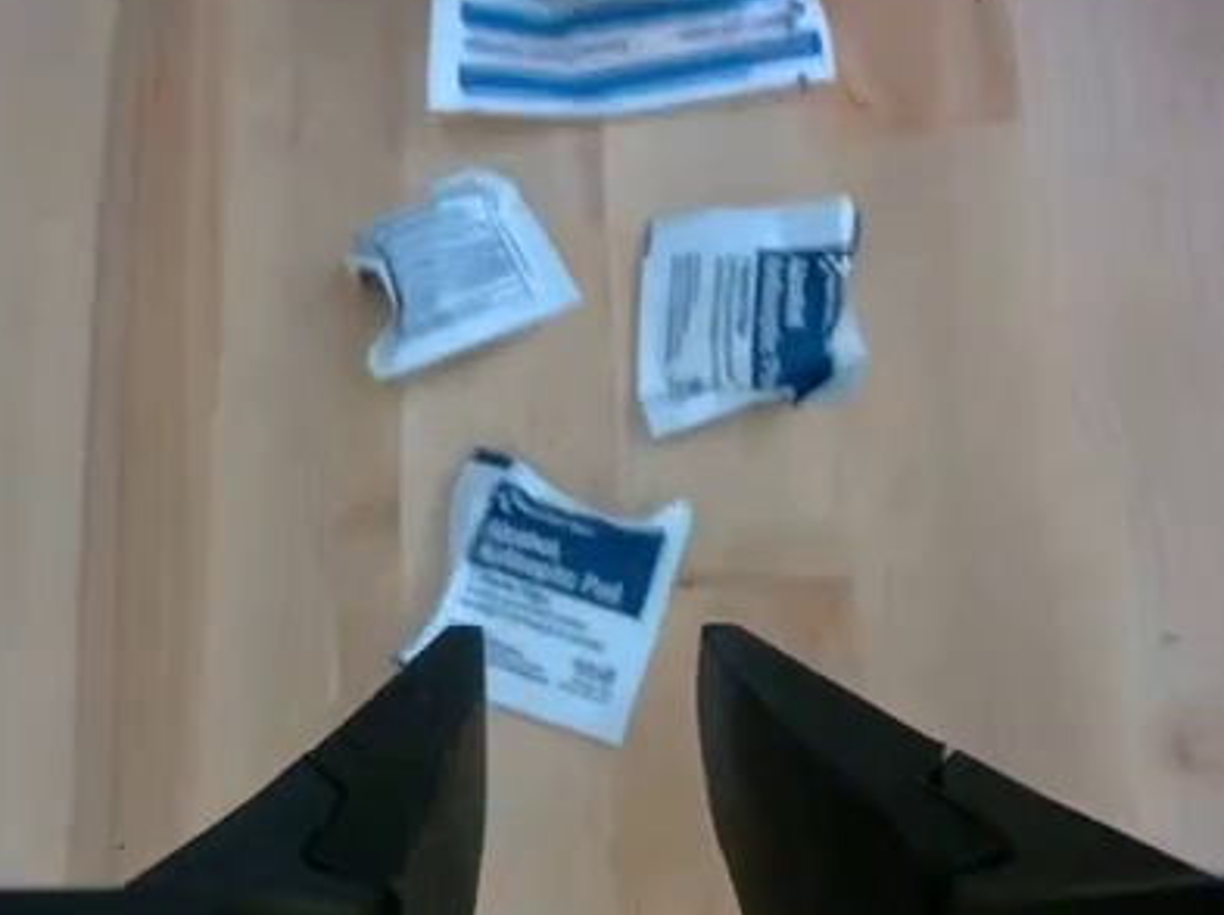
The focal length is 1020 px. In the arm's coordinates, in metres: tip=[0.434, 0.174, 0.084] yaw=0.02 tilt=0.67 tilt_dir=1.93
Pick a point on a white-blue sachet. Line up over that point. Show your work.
White-blue sachet: pixel (546, 589)
Going straight down, the gripper lands at: (696, 725)
Offset right in the picture ≈ -0.028 m
Offset up in the picture ≈ 0.027 m
Picture right, in the arm's axes = (cos(yaw), sin(yaw)) = (cos(0.02), sin(0.02)) = (1.000, 0.020)
Picture up, in the arm's axes = (-sin(yaw), cos(yaw)) = (-0.020, 1.000)
Move = offset right × picture right + offset up × picture up = -0.028 × (1.000, 0.020) + 0.027 × (-0.020, 1.000) = (-0.029, 0.026) m
Goal = tip + move = (0.434, 0.174) + (-0.029, 0.026) = (0.405, 0.200) m
Length of the move = √((-0.029)² + 0.026²) = 0.039 m
Lined up before moving (within 0.02 m)? 0.039 ≥ 0.02, so no
